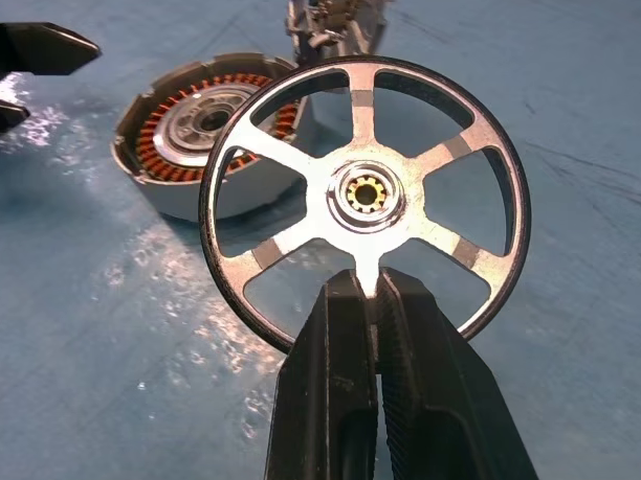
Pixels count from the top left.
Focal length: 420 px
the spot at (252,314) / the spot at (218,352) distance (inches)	3
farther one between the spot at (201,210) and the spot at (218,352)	spot at (218,352)
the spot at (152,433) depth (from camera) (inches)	6
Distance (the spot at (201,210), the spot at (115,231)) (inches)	5
